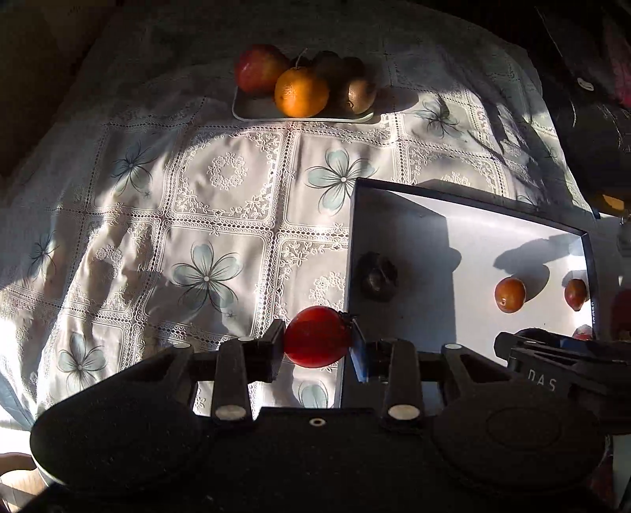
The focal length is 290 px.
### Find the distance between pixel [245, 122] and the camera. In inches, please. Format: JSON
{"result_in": 12.8}

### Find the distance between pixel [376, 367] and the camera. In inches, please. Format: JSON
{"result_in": 4.0}

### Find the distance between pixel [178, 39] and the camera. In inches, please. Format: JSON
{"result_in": 17.4}

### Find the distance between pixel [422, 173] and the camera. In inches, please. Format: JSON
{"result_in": 11.8}

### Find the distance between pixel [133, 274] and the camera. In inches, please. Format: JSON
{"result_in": 10.7}

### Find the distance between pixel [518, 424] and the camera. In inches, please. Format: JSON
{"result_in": 1.9}

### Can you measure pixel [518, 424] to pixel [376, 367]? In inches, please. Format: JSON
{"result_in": 2.3}

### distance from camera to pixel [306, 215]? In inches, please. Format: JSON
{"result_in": 12.0}

